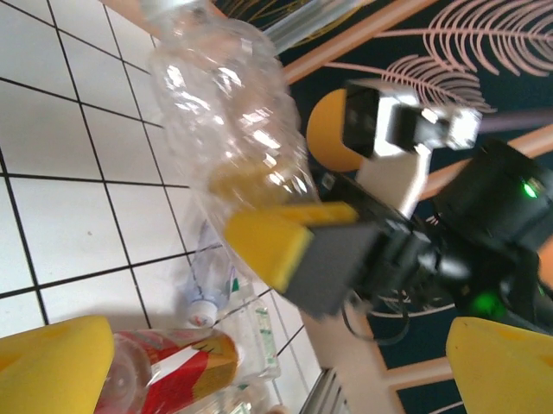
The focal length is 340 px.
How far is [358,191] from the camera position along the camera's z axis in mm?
205

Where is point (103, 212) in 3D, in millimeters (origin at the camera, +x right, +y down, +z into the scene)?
(-183, 4, 362)

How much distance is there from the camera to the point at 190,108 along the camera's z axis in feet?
0.489

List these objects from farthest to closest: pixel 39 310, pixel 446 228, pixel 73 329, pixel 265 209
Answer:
pixel 39 310 → pixel 446 228 → pixel 265 209 → pixel 73 329

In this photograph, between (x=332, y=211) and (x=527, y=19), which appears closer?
(x=332, y=211)

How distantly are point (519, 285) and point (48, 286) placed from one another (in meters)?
0.358

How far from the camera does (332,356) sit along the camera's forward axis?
2.478ft

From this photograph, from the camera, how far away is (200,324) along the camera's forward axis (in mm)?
394

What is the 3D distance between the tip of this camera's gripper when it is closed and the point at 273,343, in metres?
0.378

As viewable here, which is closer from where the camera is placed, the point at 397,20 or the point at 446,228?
the point at 446,228

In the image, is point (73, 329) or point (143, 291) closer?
point (73, 329)

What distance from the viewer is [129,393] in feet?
0.804

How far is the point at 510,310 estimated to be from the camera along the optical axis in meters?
0.225

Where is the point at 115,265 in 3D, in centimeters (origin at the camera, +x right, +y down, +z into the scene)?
(-16.4, 5.8, 35.0)

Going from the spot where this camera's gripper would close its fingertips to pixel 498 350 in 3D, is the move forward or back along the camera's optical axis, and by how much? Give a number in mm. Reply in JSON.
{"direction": "back", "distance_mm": 20}

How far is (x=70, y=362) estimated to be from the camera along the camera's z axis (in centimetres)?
7.7

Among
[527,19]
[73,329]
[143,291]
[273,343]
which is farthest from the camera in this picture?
[527,19]

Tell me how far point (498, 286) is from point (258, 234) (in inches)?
7.28

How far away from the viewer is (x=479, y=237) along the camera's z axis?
22.4 centimetres

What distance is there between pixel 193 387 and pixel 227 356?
0.057 m

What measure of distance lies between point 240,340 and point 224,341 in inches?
2.97

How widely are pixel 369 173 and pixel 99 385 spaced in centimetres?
18.6

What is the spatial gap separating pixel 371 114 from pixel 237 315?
13.37 inches

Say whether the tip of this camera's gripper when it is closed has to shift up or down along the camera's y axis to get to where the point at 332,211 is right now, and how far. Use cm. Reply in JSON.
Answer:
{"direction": "up", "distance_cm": 3.3}

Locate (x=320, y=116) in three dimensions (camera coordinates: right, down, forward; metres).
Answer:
(0.100, -0.205, 0.751)

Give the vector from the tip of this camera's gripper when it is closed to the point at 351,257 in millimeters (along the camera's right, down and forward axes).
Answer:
(35, -11, 68)

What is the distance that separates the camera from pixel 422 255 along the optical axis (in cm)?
21.8
